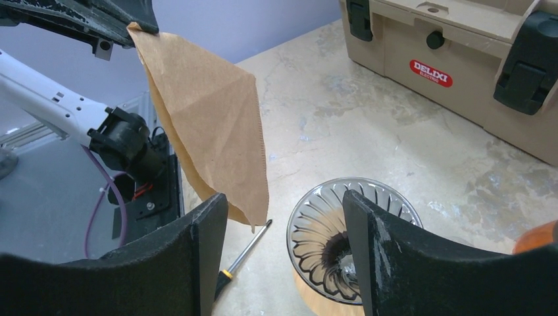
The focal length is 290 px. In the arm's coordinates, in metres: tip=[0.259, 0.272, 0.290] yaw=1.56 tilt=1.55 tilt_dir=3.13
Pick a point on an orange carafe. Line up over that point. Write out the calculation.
Orange carafe: pixel (541, 236)
Spot straight below the gripper: (311, 280)
Error right in the image ≈ 0.230 m
Error up in the image ≈ 0.057 m
Image right, in the arm's axes = (cos(yaw), sin(yaw)) = (cos(1.56), sin(1.56)) = (0.011, 1.000)
Image up, in the arm's axes = (-sin(yaw), cos(yaw)) = (-1.000, 0.011)
Move = error right * image right + error up * image up = 0.230 * (0.011, 1.000) + 0.057 * (-1.000, 0.011) = (-0.054, 0.231) m
Target = tip + move = (0.259, 0.272) + (-0.054, 0.231) = (0.205, 0.503) m
Length of the move = sqrt((-0.054)^2 + 0.231^2) = 0.237 m
Lined up before moving (within 0.02 m)? 0.237 >= 0.02, so no
